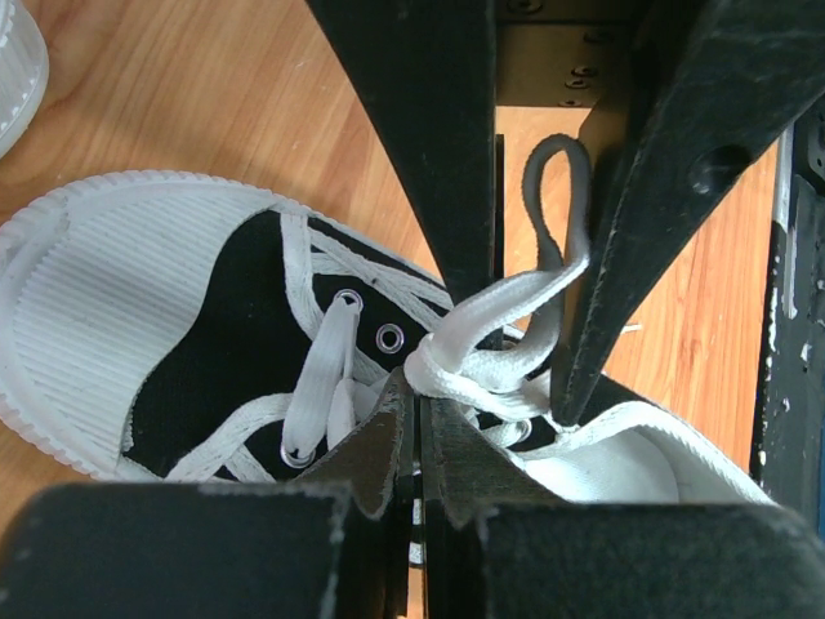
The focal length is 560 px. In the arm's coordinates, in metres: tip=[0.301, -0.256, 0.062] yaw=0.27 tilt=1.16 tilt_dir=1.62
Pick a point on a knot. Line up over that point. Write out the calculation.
Knot: at (436, 372)
Spot straight below the gripper: (418, 380)
Offset right in the picture ≈ -0.014 m, after correcting for the viewing angle (in raw pixels, the point is right of the landing spot)
Offset up in the picture ≈ -0.001 m
Picture right, in the arm's axes = (cos(yaw), sin(yaw)) = (cos(0.27), sin(0.27)) = (0.964, 0.267)
Picture up, in the arm's axes = (-sin(yaw), cos(yaw)) = (-0.267, 0.964)
Move = offset right × picture right + offset up × picture up = -0.014 × (0.964, 0.267) + (-0.001) × (-0.267, 0.964) = (-0.013, -0.005) m
New position = tip + move = (0.301, -0.256) + (-0.013, -0.005) = (0.288, -0.261) m
Length of the move = √((-0.013)² + (-0.005)²) = 0.014 m
Lined up before the move (within 0.02 m)? 0.014 < 0.02, so yes
